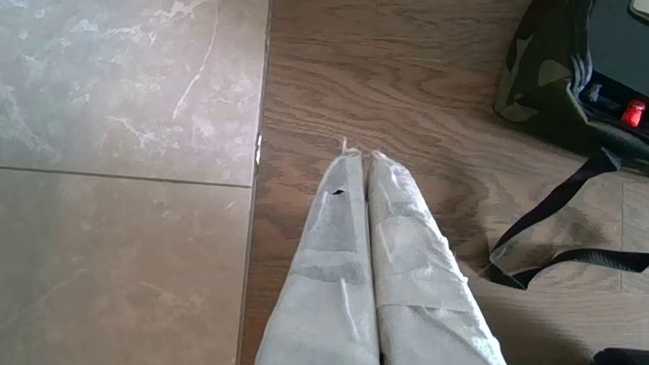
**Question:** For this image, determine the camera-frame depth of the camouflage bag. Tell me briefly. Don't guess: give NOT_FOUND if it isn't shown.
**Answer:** Close to 529mm.

